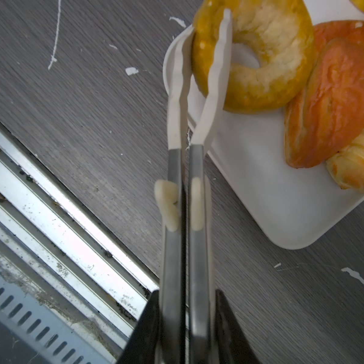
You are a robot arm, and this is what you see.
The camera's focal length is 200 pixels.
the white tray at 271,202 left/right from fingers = 9 centimeters right
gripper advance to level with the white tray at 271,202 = 12 centimeters
